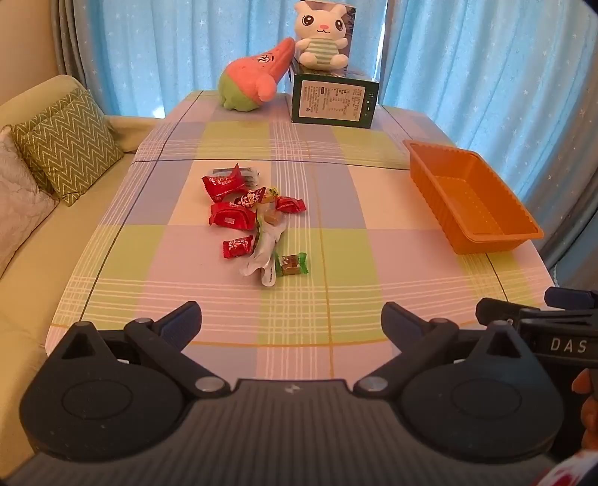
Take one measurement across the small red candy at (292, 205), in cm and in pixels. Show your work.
Real size: about 4.5 cm
Endpoints: (276, 203), (305, 207)
Apparent size = sqrt((305 - 276)^2 + (207 - 203)^2) = 29 px
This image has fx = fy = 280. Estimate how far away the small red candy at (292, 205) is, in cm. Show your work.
Depth = focal length * real size / apparent size = 280 * 4.5 / 29 = 43.4 cm
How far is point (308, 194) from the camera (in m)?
0.450
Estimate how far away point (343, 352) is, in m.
0.276
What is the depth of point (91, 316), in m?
0.265
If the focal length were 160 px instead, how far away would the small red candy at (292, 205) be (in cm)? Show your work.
Depth = focal length * real size / apparent size = 160 * 4.5 / 29 = 24.8 cm
